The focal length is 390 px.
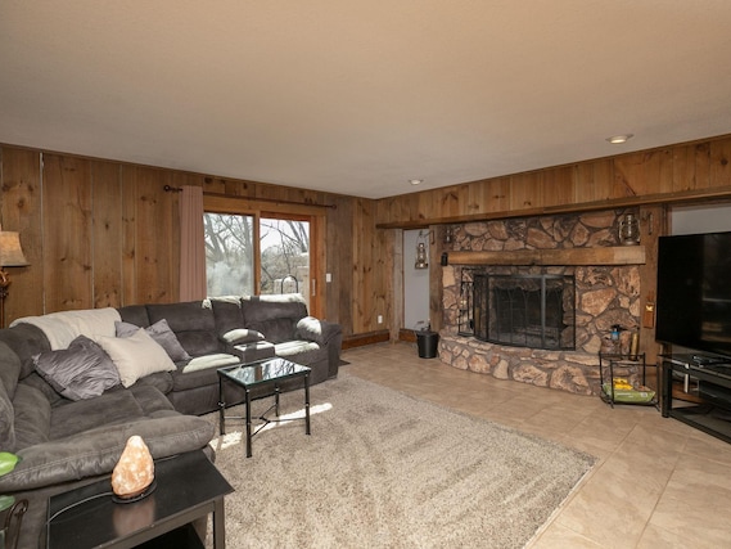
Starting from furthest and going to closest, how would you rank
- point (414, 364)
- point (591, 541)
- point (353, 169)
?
1. point (414, 364)
2. point (353, 169)
3. point (591, 541)

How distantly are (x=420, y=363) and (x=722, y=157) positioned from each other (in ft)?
12.3

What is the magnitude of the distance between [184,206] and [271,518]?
3.46 metres

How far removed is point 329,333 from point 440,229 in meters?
2.34

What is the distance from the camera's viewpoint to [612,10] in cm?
156

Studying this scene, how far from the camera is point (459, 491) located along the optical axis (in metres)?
2.24

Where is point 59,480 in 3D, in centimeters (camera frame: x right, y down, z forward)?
(-112, 76, 146)

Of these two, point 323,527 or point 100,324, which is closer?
point 323,527

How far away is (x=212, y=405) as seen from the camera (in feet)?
11.6

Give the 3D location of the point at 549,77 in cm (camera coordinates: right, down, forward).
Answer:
(103, -110, 213)

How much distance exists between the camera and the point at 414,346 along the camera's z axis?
6.24m

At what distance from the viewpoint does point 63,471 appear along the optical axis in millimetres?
1463

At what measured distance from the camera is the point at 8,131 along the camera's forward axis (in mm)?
3162

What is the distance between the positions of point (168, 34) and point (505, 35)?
4.99 feet

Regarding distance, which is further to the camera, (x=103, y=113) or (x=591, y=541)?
(x=103, y=113)

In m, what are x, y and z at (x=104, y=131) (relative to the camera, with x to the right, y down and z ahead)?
(-2.06, -1.13, 3.14)

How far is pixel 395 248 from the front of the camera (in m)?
6.60

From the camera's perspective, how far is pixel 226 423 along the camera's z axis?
3.32m

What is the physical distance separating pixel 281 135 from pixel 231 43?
4.39 feet

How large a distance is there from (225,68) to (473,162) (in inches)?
104

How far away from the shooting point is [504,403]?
3.67 metres

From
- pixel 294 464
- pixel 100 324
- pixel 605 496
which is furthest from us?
pixel 100 324
